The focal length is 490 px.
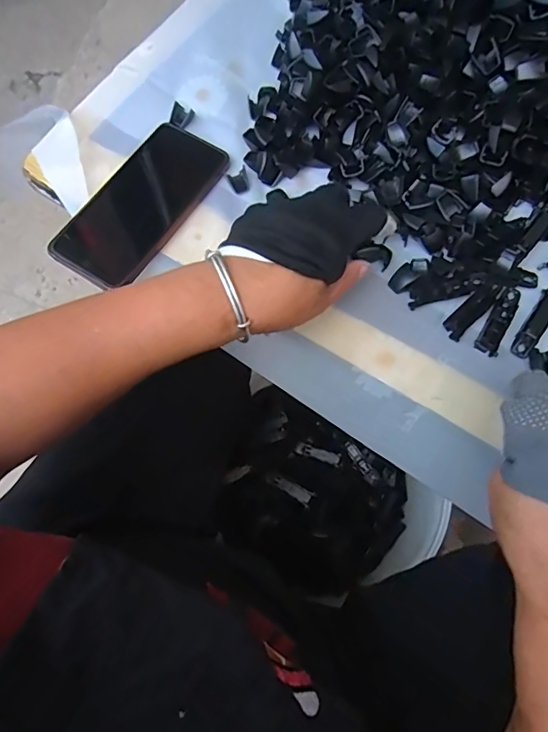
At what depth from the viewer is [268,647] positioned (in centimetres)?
24.3

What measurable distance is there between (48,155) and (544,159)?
1.403 ft

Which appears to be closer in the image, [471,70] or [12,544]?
[12,544]

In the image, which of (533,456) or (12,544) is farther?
(533,456)

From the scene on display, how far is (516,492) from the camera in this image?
0.914ft

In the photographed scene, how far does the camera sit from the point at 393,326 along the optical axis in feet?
1.282

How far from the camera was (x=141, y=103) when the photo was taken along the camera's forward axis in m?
0.463

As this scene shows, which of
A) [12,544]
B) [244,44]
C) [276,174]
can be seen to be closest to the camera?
[12,544]

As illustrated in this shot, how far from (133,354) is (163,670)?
0.539ft

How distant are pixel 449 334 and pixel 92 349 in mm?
266

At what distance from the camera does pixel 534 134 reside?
1.281 feet

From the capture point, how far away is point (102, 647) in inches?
8.19

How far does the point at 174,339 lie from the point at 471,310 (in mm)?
233

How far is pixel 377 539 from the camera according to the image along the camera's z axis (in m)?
0.624

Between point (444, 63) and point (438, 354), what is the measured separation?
240 millimetres

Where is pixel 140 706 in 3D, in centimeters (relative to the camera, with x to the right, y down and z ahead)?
(-5.3, 13.5, 19.5)

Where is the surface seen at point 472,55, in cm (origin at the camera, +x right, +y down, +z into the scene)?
(16.3, -25.5, 40.1)

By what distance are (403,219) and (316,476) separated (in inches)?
13.01

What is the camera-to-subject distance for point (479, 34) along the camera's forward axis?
39.5 centimetres

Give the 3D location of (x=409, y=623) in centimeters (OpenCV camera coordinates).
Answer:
(11.4, 21.6, 42.0)

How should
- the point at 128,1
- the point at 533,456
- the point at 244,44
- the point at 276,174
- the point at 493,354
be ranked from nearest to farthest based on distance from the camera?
the point at 533,456 → the point at 493,354 → the point at 276,174 → the point at 244,44 → the point at 128,1

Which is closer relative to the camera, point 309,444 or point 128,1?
point 309,444

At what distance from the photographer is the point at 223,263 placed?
1.024ft
